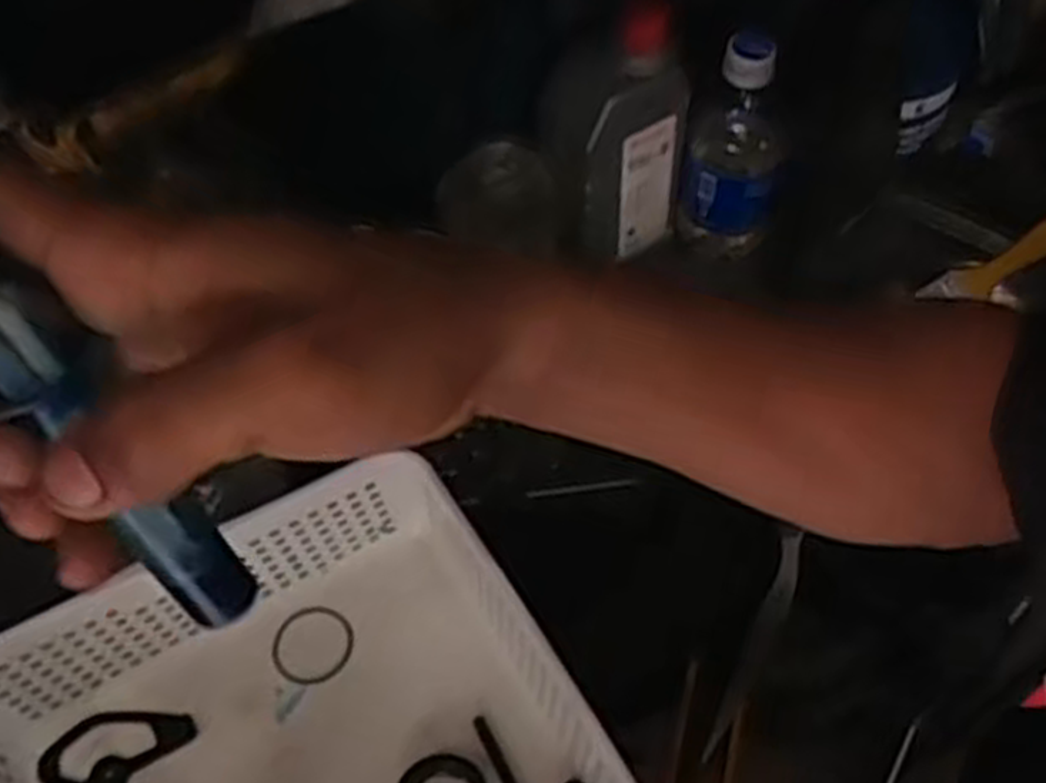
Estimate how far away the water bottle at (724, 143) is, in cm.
71.9
